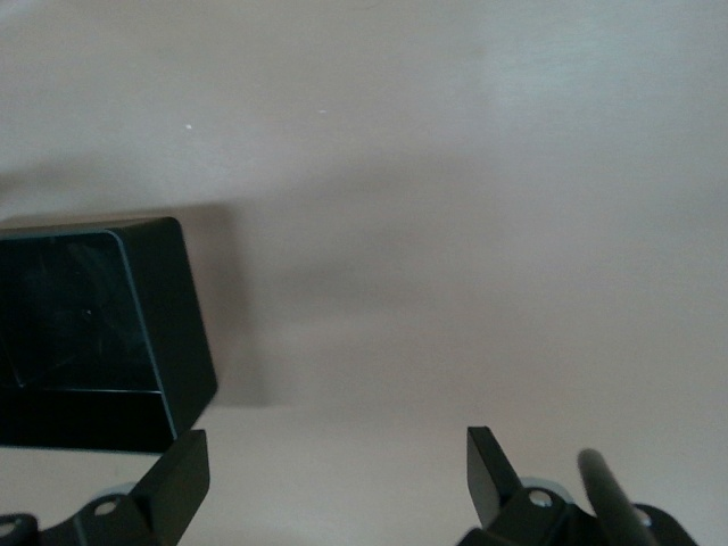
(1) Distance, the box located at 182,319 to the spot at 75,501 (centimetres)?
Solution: 36.9 centimetres
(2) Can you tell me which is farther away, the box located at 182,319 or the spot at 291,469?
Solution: the spot at 291,469
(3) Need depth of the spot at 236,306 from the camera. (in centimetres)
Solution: 50.0 centimetres
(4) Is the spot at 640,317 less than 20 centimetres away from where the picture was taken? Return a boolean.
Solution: false
